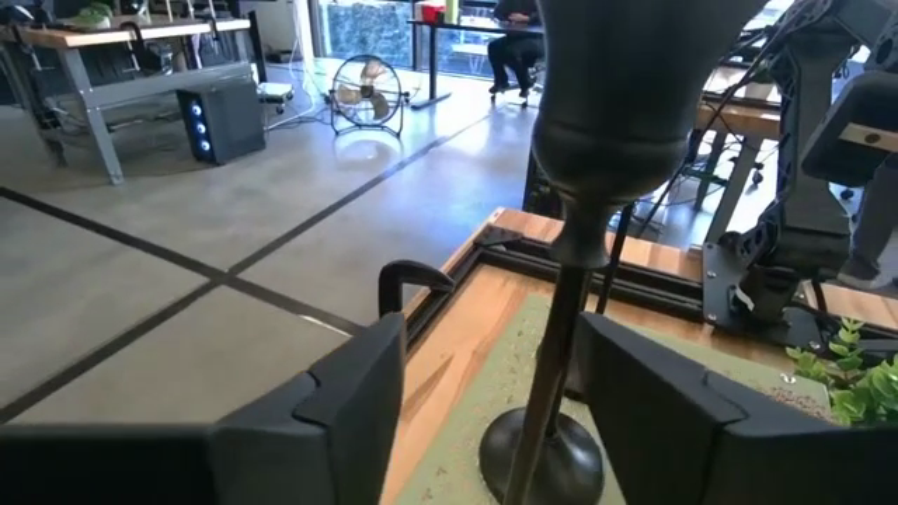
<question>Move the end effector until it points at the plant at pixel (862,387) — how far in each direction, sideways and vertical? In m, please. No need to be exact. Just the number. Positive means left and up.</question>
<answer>(-0.27, -0.13)</answer>
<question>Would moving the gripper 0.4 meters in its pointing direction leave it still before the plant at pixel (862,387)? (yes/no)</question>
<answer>no</answer>
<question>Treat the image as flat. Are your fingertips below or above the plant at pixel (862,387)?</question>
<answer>above</answer>
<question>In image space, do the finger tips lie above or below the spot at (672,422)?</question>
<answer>above</answer>
